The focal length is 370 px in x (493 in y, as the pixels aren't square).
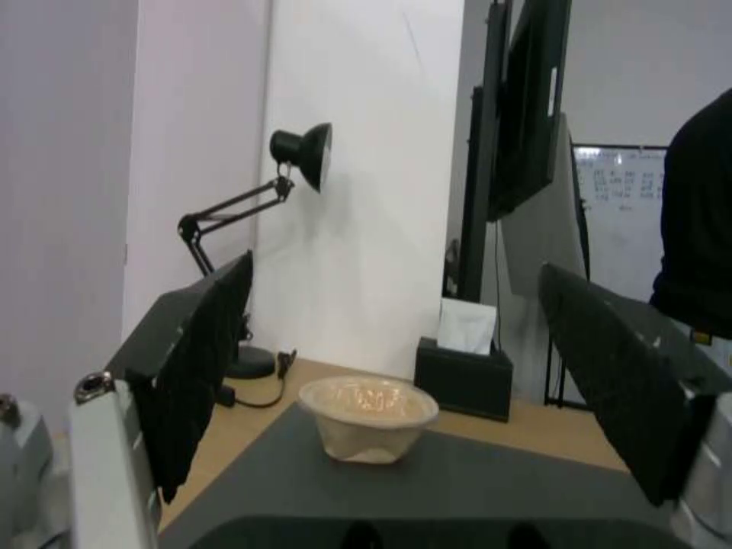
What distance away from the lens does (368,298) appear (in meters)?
0.99

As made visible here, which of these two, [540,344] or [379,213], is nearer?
[379,213]

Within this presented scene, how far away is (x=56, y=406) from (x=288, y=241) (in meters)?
0.65

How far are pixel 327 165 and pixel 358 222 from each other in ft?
0.56

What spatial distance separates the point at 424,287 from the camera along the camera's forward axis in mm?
958

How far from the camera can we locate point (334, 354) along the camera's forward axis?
1004 millimetres

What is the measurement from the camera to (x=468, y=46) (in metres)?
3.00

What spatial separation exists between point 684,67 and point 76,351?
3.67 meters

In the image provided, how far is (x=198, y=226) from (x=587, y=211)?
263.0cm

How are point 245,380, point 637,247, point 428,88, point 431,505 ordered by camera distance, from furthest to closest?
point 637,247 > point 428,88 > point 245,380 > point 431,505

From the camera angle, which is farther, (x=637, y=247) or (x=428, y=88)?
(x=637, y=247)

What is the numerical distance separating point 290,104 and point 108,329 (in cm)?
70.3

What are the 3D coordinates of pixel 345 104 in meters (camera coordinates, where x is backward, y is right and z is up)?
(-0.996, -0.050, 0.346)

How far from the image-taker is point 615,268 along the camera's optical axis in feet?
8.55

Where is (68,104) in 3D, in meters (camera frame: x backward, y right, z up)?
(-0.884, -0.707, 0.309)

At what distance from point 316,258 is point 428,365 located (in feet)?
1.29

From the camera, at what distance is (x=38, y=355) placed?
86.2cm

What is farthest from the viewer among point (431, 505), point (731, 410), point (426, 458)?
point (426, 458)

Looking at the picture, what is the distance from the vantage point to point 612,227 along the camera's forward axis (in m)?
2.59

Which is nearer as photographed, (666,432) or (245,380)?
(666,432)

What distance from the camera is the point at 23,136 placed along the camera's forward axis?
79.2cm

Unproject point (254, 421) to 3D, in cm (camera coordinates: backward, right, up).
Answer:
(-62.6, -18.4, -18.3)

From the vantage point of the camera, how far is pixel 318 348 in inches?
39.90
